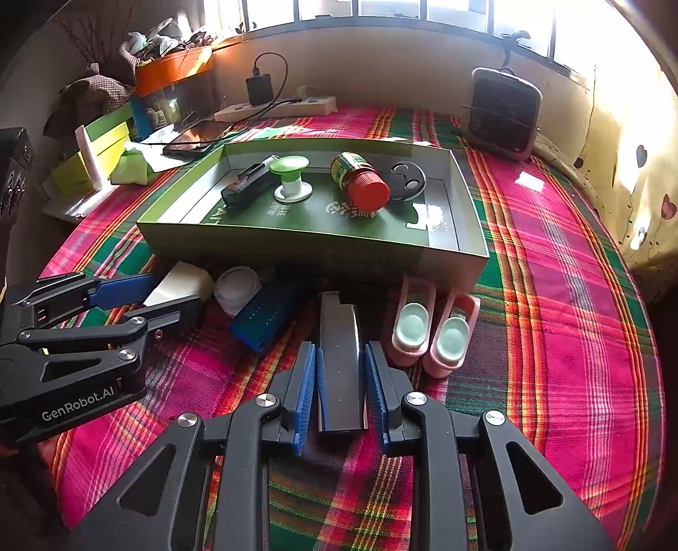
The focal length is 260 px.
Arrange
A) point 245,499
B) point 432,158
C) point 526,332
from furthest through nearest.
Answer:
point 432,158, point 526,332, point 245,499

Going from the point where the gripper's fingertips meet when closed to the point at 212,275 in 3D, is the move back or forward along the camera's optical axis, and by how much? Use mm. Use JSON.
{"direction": "forward", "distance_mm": 37}

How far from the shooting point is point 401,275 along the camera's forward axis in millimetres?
144

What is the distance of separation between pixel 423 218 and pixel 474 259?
0.081 metres

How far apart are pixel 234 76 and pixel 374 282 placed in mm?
700

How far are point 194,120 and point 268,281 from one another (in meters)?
0.659

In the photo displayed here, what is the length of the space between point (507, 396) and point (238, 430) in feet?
0.419

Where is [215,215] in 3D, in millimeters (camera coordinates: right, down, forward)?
(-107, -60, 208)

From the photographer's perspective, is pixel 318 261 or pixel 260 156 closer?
pixel 318 261

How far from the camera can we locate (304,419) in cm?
7.8

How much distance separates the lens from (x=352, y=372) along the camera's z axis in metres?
0.112

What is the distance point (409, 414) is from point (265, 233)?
11.4 cm

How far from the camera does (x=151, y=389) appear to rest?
11.4 cm

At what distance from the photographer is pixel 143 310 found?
0.355ft

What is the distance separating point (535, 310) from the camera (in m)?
0.139

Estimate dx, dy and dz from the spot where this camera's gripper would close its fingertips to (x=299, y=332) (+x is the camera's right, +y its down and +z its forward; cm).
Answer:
(-2.2, -1.0, 1.0)

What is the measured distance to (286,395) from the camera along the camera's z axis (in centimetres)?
8.2

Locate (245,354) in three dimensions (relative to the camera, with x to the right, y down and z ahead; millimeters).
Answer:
(-49, 38, 131)

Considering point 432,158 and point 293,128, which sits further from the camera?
point 293,128

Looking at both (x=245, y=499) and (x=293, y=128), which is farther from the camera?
(x=293, y=128)

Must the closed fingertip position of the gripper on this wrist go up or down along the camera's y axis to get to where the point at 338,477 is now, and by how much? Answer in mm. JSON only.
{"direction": "down", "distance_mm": 48}

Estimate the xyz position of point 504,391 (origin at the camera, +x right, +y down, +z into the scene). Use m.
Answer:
(0.089, 0.057, 0.109)

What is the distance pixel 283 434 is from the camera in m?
0.067

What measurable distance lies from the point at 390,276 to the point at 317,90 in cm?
54.9

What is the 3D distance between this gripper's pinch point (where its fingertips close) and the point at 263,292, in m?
0.053

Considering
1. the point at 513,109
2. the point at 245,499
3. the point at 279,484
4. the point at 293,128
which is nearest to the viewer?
the point at 245,499

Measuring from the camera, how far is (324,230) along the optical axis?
0.618 ft
